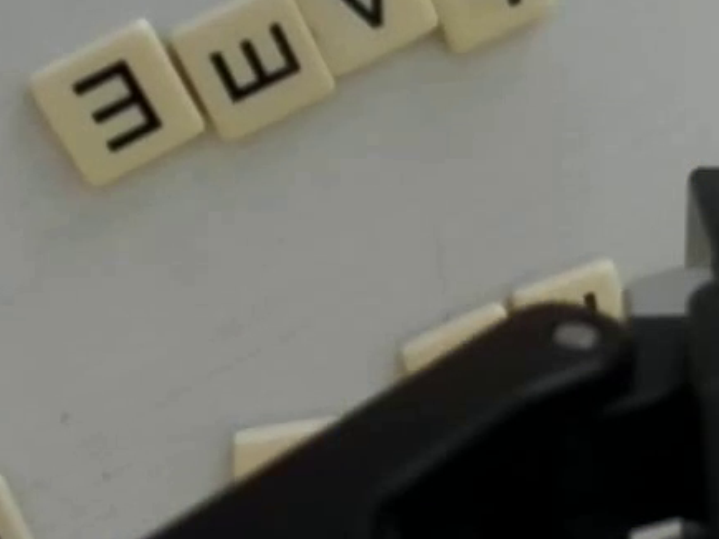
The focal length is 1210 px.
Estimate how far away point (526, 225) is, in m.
0.204
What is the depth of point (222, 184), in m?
0.185
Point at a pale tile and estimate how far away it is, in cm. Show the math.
Location: (250, 53)
Opposite edges: (195, 91), (310, 32)
Span in pixels = √((310 - 195)² + (91 - 32)²) = 129 px
Physical span ≈ 1.9 cm
Distance from the camera = focal length × physical span / span in pixels = 1210 × 1.9 / 129 = 17.8 cm
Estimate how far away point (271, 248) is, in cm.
19.0
